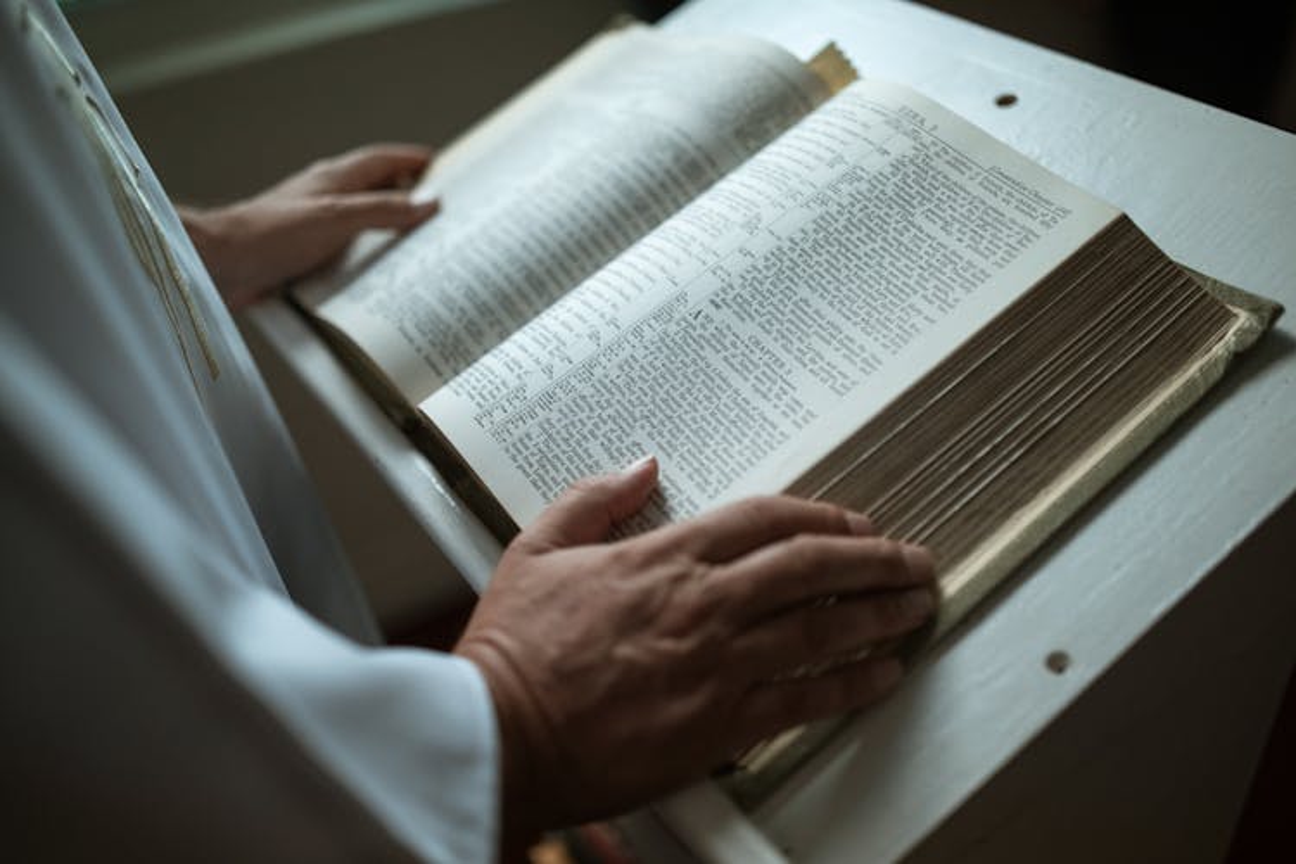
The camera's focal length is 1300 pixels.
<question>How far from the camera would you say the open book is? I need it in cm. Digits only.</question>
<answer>52.1</answer>
